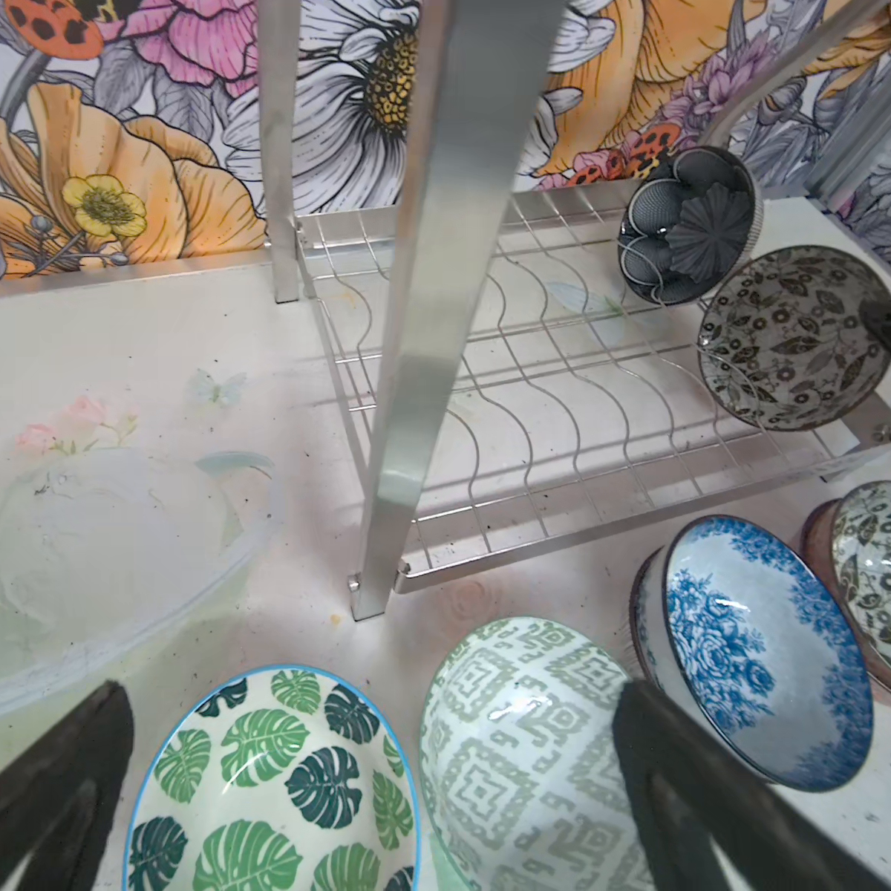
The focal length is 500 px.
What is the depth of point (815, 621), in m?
0.271
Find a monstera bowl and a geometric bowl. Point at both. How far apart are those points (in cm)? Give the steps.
Monstera bowl: at (277, 780), depth ≈ 25.8 cm
Geometric bowl: at (524, 771), depth ≈ 26.9 cm
Gap in the image plane ≈ 13.1 cm
Depth gap = 26.9 - 25.8 = 1.1 cm
Straight-line distance = √(gap in the image plane² + depth gap²) = √(13.1² + 1.1²) = 13.1 cm
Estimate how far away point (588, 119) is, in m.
0.492
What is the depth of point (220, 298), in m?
0.440
